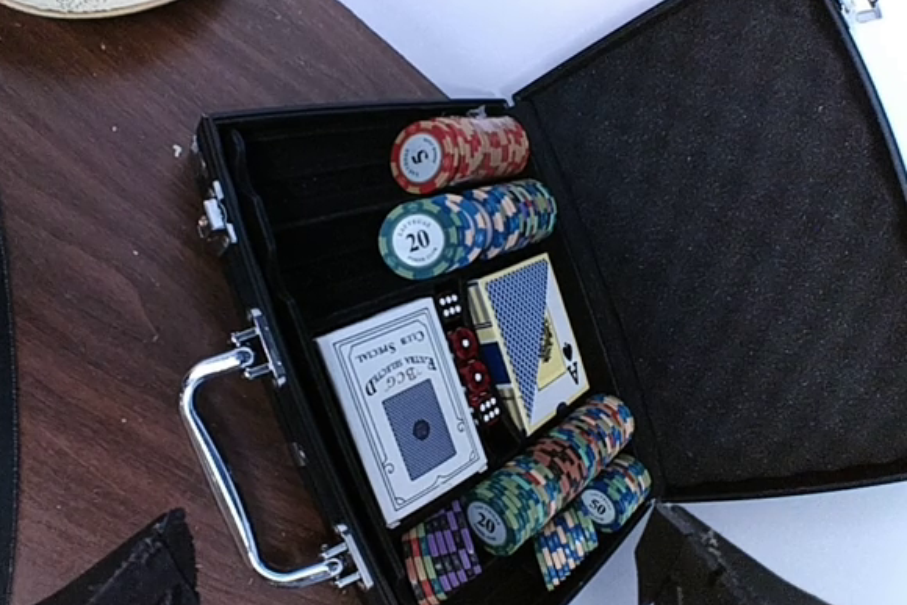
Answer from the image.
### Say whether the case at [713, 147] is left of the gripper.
nope

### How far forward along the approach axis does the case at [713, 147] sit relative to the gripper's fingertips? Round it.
20 centimeters

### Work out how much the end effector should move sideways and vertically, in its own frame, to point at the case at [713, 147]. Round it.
16 centimeters right; 4 centimeters up

